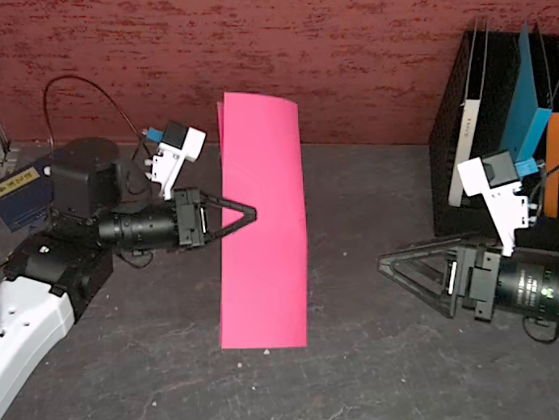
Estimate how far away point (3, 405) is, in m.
0.478
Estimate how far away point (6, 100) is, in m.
1.172
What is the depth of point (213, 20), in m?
1.028
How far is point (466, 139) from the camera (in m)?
0.923
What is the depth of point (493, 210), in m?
0.516
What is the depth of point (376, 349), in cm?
94.9
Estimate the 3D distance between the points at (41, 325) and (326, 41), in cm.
75.4
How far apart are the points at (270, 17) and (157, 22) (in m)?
0.200
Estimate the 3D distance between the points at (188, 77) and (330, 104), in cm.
29.3
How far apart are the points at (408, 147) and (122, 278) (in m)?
0.636
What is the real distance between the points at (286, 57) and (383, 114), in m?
0.253
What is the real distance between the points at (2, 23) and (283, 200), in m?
0.667
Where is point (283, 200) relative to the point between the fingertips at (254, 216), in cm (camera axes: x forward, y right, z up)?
2.8, 3.6, 1.9
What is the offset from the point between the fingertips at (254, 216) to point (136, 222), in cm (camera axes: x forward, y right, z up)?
-6.4, -12.4, -0.4
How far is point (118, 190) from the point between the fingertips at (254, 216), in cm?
16.5
